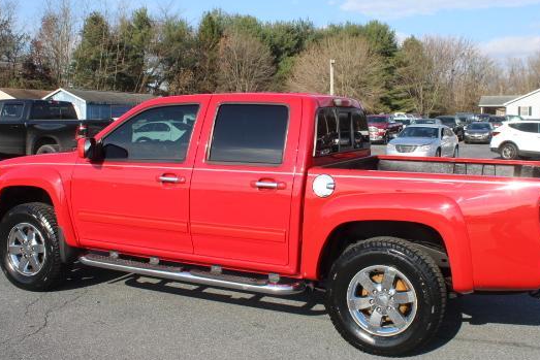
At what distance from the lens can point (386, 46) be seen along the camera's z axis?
69598mm

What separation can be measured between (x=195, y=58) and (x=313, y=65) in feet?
42.0

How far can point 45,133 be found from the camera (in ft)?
47.4

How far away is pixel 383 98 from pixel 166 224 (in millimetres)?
63685

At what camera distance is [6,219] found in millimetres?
5366

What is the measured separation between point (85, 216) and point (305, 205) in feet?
6.89

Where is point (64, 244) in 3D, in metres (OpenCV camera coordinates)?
(-1.88, 0.59, 5.13)

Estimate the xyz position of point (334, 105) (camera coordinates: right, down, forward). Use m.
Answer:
(0.55, -0.64, 4.74)

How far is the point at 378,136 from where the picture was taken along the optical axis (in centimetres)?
3291

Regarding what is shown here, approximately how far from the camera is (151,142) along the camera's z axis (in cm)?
483

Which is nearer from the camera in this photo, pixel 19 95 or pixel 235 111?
pixel 235 111

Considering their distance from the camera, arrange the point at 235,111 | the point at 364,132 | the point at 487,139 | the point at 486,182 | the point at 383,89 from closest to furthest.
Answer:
the point at 486,182 → the point at 235,111 → the point at 364,132 → the point at 487,139 → the point at 383,89

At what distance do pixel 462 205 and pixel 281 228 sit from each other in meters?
1.30

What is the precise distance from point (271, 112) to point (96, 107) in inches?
1438

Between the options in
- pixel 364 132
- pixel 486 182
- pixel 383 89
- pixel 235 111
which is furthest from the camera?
pixel 383 89

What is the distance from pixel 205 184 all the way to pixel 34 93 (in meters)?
44.8

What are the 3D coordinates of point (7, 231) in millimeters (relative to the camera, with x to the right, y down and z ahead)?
(-2513, 492, 5370)

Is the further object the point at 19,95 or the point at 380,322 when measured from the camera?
the point at 19,95

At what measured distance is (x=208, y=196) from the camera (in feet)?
14.3

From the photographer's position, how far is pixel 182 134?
15.3ft

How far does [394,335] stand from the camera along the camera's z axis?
3.90 meters

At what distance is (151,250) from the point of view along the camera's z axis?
15.5 ft

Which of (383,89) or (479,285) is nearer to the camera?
(479,285)
